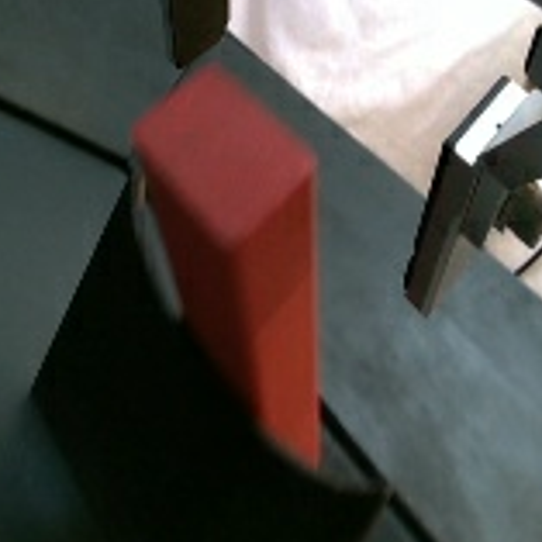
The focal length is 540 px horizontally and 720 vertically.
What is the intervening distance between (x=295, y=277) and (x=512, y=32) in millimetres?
574

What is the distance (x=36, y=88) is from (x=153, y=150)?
0.359 m

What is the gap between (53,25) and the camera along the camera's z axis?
0.450 metres

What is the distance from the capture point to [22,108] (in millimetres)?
423

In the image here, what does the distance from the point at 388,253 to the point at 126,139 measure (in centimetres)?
26.0

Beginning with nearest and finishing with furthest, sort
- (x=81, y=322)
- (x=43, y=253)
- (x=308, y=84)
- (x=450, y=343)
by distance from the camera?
(x=81, y=322) < (x=43, y=253) < (x=450, y=343) < (x=308, y=84)

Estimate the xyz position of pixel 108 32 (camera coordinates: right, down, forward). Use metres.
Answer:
(-0.154, -0.170, 0.506)

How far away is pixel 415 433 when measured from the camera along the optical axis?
380mm

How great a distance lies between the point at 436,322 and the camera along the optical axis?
431mm

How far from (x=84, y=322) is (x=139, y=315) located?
0.027m

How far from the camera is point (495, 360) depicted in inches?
16.30

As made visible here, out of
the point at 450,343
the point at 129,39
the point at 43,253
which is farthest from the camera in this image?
the point at 129,39

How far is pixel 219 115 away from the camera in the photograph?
13.1 cm

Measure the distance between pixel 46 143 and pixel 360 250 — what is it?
26.9 centimetres

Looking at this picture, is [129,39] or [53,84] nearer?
[53,84]

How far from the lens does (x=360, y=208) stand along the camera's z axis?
0.497 m

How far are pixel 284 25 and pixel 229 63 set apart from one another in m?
0.163

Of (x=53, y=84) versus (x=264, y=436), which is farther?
(x=53, y=84)

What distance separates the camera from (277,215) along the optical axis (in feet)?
0.390

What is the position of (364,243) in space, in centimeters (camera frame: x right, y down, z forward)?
(8.1, -1.8, 47.4)

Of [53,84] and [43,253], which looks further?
[53,84]

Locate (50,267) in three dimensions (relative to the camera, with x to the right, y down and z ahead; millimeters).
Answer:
(-117, -2, 285)

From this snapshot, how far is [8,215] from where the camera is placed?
29.8cm
